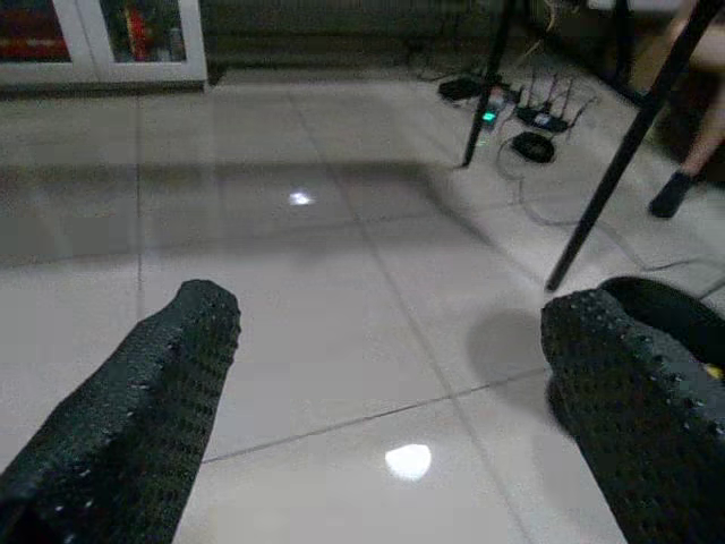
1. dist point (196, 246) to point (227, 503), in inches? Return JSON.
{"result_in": 23.1}
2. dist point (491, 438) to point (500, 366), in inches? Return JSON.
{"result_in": 6.1}
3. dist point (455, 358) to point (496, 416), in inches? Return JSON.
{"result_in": 5.3}
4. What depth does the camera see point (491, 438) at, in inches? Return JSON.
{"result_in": 31.8}
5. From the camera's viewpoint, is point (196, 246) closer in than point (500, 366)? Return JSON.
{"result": false}
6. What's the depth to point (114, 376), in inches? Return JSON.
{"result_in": 2.6}
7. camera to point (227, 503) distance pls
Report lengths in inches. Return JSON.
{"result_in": 27.1}
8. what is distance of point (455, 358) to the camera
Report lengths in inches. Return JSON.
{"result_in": 36.2}
